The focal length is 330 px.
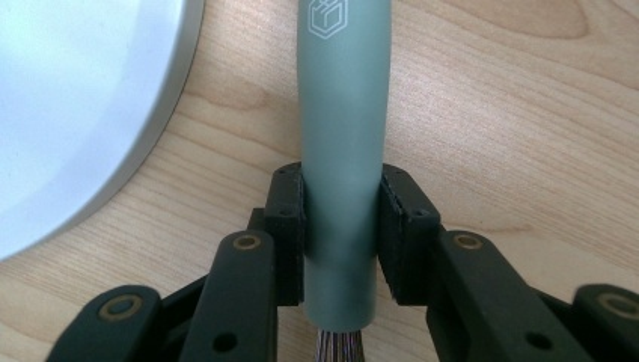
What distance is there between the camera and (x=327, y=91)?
7.2cm

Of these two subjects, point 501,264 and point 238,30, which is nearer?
point 501,264

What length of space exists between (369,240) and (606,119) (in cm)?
9.2

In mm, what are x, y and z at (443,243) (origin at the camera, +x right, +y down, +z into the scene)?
(26, 13, 68)

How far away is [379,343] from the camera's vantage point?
0.401 feet

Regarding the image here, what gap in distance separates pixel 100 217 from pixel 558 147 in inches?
6.12

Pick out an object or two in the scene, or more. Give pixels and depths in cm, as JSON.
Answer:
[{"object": "grey-green whisk handle", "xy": [342, 136], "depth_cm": 7.4}]

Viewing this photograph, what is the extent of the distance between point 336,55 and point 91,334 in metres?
0.066

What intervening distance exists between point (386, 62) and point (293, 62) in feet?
0.124

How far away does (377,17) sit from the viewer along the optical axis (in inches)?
2.71

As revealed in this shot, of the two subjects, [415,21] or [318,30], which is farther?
[415,21]

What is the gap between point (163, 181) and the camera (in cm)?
10.8

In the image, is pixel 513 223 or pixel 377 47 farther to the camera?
pixel 513 223

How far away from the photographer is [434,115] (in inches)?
4.14

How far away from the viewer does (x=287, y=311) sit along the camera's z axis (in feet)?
0.389

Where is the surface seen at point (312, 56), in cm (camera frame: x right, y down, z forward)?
(-0.1, -2.7, 7.2)

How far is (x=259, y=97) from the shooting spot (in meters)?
0.103

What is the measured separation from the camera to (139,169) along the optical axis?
10.7 cm
